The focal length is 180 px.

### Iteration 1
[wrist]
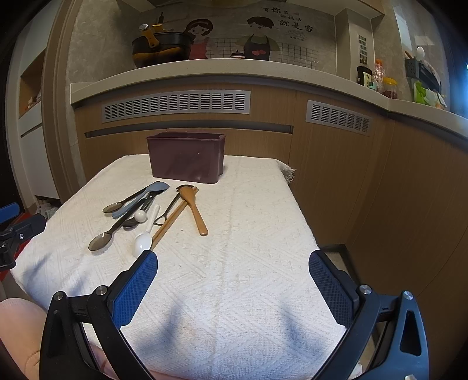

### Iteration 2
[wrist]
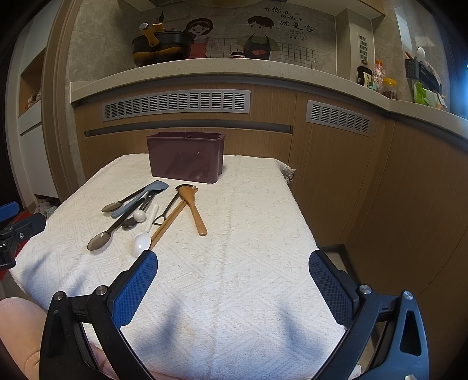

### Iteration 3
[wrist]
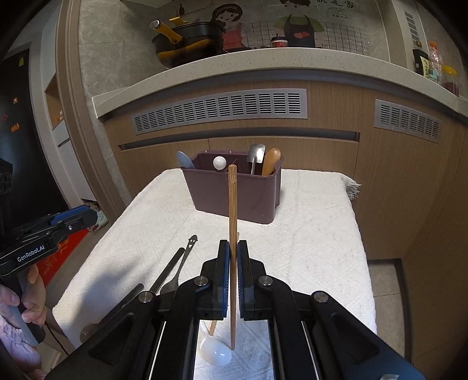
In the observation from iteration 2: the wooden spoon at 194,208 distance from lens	31cm
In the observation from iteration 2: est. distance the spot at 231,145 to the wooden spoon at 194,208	35cm
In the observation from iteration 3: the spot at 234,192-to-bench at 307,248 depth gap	15cm
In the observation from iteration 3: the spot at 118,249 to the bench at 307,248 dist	37cm
